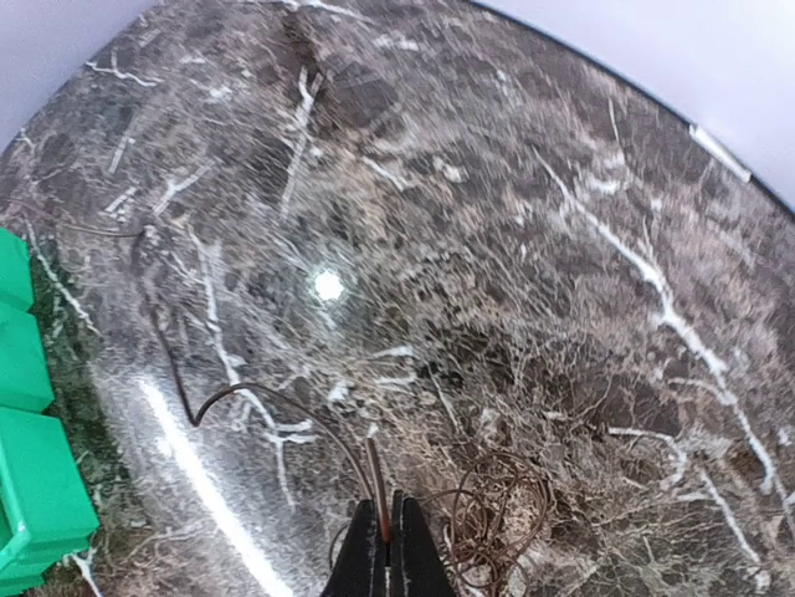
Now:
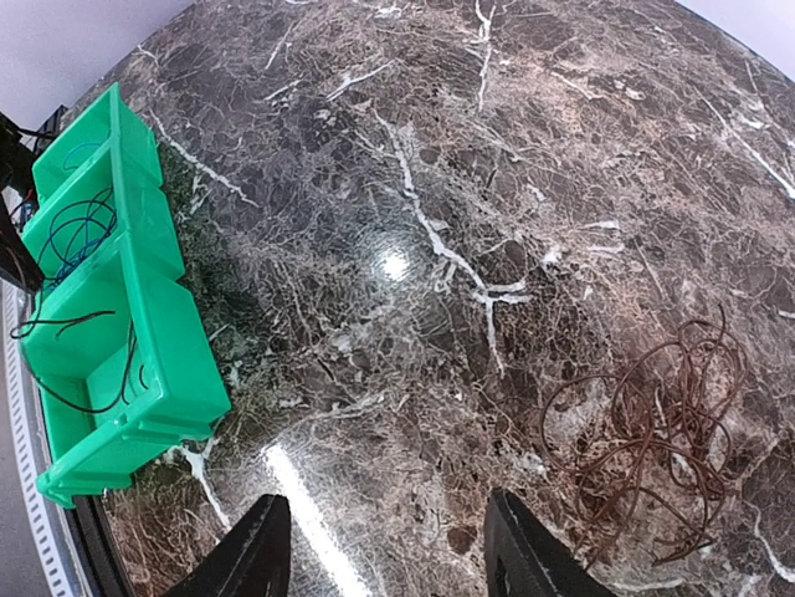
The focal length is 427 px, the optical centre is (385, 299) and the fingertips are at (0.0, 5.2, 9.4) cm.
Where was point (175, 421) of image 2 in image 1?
[51, 545]
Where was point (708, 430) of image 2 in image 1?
[506, 564]
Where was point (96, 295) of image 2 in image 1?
out of view
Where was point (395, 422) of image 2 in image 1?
[213, 546]
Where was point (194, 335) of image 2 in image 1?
[62, 461]
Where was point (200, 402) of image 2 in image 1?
[67, 529]
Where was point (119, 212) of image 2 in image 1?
out of view
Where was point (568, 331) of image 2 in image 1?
[351, 471]
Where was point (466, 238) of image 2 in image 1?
[258, 375]
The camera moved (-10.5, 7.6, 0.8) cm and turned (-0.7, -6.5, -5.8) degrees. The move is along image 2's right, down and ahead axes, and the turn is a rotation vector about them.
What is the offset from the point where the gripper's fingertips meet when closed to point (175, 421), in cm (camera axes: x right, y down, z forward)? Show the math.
In image 1: (51, 545)
Lens distortion: too large to triangulate
Depth ≈ 21.9 cm
Right of the camera ≈ -12.1 cm
Down from the camera ≈ 7.0 cm
Offset = (right, down, depth) − fingertips = (-12.1, 7.0, 21.9) − (0.0, 5.2, 9.4) = (-12.1, 1.8, 12.5) cm
Between the fingers? no
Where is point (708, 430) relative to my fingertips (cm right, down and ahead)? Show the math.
In image 1: (506, 564)
Lens distortion: too large to triangulate
Depth ≈ 18.1 cm
Right of the camera ≈ 17.8 cm
Down from the camera ≈ 7.2 cm
Offset = (right, down, depth) − fingertips = (17.8, 7.2, 18.1) − (0.0, 5.2, 9.4) = (17.8, 2.0, 8.7) cm
Between the fingers? no
